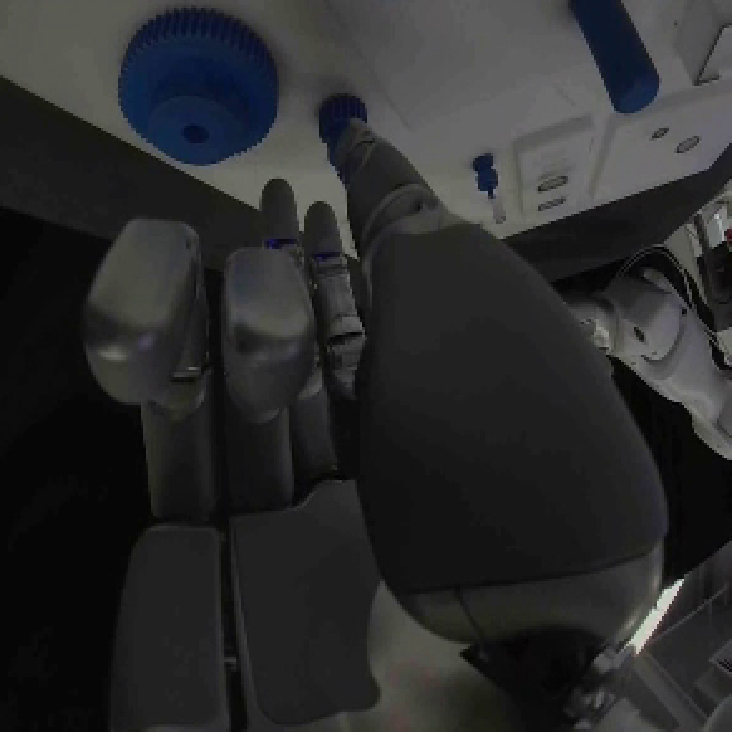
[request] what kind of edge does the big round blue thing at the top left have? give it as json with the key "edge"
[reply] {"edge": "toothed"}
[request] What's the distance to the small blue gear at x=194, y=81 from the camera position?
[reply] 0.086 m
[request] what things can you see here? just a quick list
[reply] a robot hand, blue gears, a blue rod, a small blue part, a white table, a white robot arm
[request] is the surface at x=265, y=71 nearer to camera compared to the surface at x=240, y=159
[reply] yep
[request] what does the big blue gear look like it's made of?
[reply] plastic, by the look of it
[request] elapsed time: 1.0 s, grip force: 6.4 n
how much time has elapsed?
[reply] 1.0 s
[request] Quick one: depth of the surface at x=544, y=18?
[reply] 0.077 m
